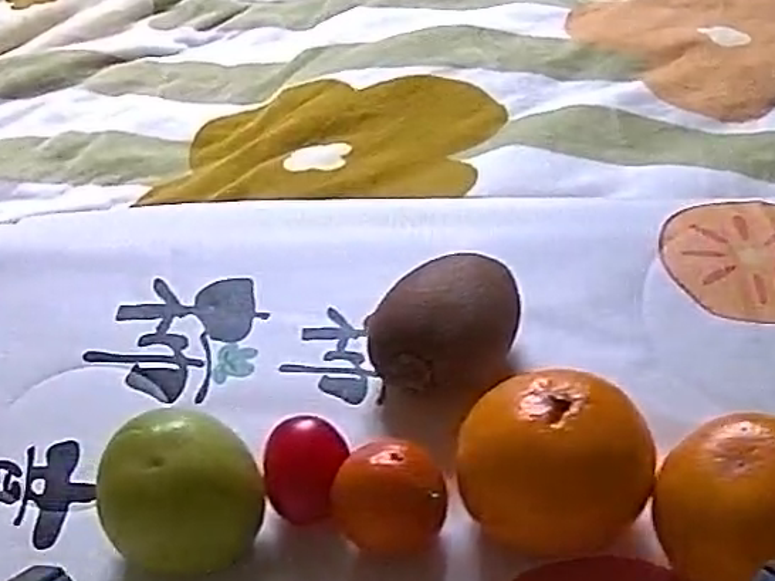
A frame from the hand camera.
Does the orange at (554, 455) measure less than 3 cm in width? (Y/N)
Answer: N
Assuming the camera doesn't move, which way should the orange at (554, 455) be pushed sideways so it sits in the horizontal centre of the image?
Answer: left
